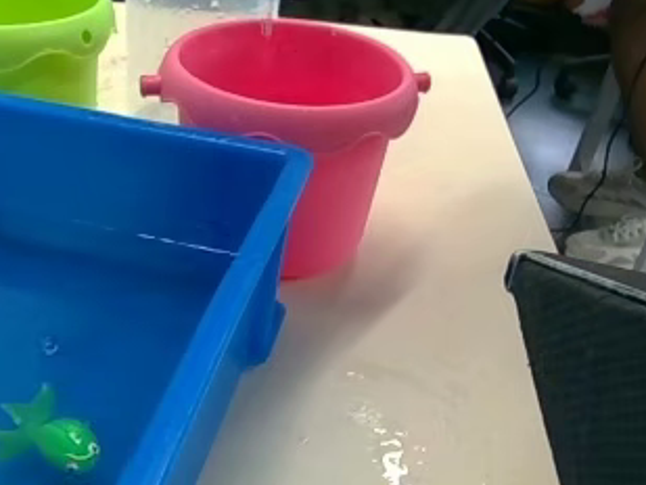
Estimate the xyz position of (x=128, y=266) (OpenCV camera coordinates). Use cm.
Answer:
(-8.4, 1.0, 34.7)

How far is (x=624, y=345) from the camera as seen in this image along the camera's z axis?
8.0 centimetres

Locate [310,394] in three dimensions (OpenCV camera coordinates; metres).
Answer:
(-0.006, 0.058, 0.315)

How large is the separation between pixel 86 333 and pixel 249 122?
10.4 cm

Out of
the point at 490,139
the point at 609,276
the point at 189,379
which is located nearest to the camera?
the point at 609,276

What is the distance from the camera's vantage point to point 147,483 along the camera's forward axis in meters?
0.173

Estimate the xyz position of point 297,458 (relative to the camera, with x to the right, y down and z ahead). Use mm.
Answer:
(-9, 75, 283)

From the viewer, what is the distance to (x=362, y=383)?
0.326 metres

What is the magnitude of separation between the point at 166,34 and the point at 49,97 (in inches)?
3.79

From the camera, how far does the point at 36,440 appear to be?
9.83 inches

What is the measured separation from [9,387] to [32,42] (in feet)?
0.566

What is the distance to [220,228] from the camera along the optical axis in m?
0.333

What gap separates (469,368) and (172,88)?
0.552ft

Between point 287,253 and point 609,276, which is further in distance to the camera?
point 287,253

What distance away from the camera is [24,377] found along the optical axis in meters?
0.278

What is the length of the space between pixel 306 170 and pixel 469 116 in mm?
275

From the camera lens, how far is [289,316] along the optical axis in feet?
1.168

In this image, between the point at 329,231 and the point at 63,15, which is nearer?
the point at 329,231

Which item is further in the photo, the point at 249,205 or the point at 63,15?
the point at 63,15

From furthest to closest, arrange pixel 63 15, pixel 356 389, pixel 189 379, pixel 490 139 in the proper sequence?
1. pixel 490 139
2. pixel 63 15
3. pixel 356 389
4. pixel 189 379

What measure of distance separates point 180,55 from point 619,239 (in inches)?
51.38

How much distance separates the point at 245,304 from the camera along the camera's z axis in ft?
0.762

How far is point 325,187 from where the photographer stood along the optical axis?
347mm
